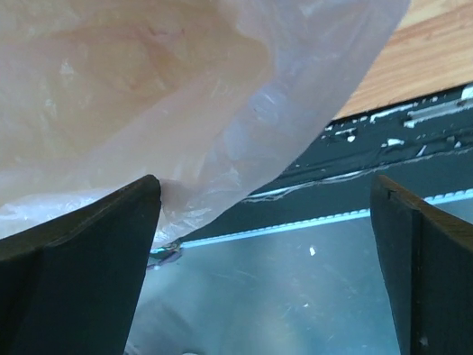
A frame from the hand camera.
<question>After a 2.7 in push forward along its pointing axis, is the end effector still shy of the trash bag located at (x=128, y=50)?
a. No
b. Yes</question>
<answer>b. Yes</answer>
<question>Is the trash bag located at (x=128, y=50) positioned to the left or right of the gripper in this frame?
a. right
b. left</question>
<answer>b. left</answer>
